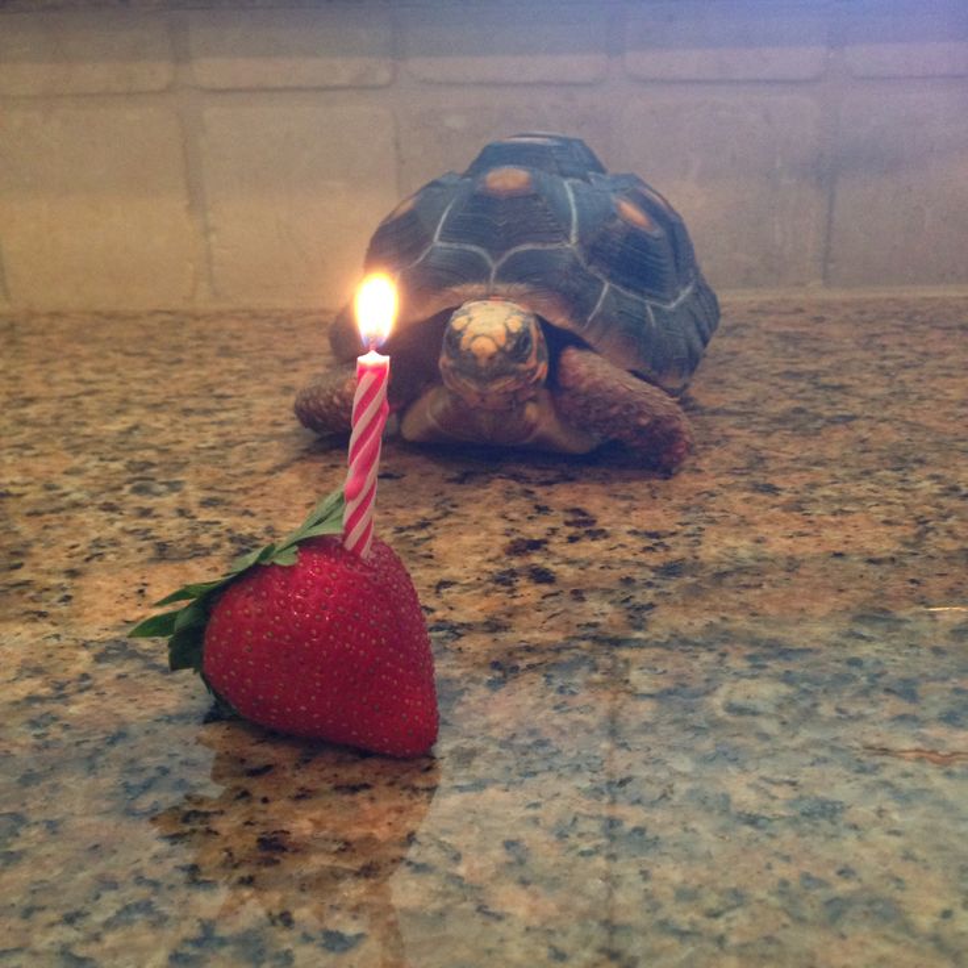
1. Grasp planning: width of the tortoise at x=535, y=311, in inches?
3.9 in.
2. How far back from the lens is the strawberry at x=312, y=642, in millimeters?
311 mm.
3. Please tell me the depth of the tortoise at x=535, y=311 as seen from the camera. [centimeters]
45.3 cm.
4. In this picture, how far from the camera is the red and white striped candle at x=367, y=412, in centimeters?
31.2 cm.
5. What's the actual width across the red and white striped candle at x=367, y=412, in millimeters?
6 mm.
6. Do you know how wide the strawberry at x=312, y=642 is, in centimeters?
4.2 cm.
